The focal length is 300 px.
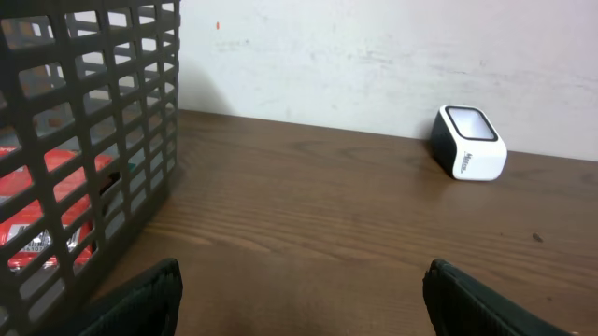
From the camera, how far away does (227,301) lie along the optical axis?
0.873 ft

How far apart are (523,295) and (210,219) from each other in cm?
34.1

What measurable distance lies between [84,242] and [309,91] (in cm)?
44.9

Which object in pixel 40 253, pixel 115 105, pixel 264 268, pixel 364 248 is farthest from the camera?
pixel 364 248

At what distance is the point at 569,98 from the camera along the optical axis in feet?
1.845

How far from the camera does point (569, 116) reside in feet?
1.902

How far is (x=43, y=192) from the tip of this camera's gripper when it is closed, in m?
0.176

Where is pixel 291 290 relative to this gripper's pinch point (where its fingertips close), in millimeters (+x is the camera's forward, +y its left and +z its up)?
(187, 8, -80)

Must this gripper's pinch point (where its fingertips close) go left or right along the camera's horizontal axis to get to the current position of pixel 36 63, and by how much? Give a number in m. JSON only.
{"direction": "left", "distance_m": 0.138}

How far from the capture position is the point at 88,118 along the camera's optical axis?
0.206 m

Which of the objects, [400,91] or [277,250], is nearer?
[277,250]

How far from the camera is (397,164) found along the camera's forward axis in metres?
0.514

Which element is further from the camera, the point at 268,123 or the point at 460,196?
the point at 268,123

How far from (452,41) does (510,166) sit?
251mm

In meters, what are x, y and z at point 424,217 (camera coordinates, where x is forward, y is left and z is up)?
(0.397, -0.162, -0.065)

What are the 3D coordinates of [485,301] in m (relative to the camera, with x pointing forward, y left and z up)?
(0.067, -0.041, -0.030)

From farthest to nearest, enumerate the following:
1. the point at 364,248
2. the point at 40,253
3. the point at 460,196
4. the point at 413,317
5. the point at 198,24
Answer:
the point at 198,24
the point at 460,196
the point at 364,248
the point at 413,317
the point at 40,253

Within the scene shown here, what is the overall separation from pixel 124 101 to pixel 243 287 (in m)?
0.192

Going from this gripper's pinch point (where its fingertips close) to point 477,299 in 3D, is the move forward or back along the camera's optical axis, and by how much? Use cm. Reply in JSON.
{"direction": "back", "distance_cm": 2.6}

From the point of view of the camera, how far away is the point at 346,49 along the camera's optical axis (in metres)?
0.544

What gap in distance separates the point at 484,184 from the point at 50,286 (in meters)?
0.550

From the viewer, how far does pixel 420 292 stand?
0.968ft

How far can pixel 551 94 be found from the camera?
1.842 ft

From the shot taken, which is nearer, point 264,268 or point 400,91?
point 264,268

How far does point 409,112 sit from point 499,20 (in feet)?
0.673

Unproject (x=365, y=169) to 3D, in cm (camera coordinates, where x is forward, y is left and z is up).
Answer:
(49.0, -10.4, -0.1)

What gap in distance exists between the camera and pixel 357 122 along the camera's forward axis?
614 mm
